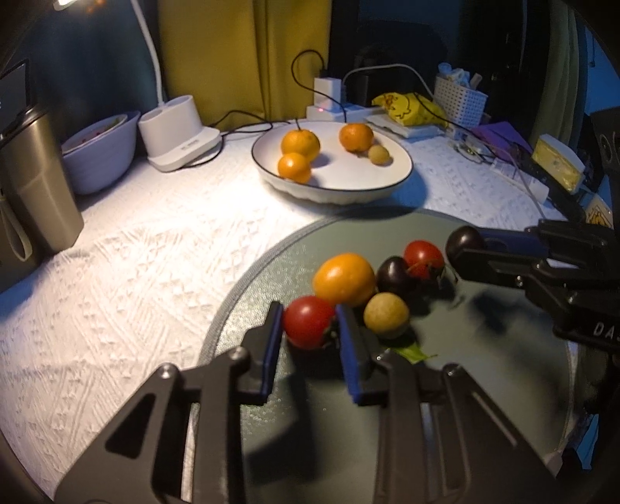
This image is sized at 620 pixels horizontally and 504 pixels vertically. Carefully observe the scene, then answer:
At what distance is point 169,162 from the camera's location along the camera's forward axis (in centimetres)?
24.9

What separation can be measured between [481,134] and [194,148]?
1.640ft

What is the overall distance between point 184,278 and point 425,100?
1.548ft

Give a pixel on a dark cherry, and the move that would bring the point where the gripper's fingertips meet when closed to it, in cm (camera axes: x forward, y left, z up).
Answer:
(393,273), offset (0.5, -5.2, 2.1)

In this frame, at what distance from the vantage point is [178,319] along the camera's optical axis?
0.133 m

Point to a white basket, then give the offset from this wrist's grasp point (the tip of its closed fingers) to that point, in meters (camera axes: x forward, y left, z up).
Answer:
[459, 101], offset (0.209, -0.310, 0.341)

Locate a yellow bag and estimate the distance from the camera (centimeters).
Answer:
(407, 107), 31.9 centimeters

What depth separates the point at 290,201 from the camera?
0.712 ft

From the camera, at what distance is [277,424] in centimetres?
9.7

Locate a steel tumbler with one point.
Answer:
(35, 182)

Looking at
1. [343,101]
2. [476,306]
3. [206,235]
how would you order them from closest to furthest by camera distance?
[476,306], [206,235], [343,101]

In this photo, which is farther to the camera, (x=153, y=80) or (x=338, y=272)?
(x=153, y=80)

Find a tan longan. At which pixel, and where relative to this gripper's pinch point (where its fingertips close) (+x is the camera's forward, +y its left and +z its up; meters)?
(386, 316), offset (-0.014, -0.041, 0.000)

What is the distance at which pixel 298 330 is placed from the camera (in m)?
0.103

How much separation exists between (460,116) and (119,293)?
0.602 m

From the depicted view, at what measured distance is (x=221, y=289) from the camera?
152mm

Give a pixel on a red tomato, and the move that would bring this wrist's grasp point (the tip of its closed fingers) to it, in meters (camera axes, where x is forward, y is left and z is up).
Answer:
(423,258), offset (0.010, -0.075, 0.030)

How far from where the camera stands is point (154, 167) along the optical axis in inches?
10.43

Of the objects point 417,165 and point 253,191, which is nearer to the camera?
point 253,191

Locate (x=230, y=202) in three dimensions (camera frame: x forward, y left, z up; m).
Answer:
(0.213, 0.073, 0.046)

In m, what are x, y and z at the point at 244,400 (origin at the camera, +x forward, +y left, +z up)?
(0.063, 0.020, -0.048)

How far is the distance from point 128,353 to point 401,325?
0.169 m

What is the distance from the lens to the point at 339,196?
189 mm
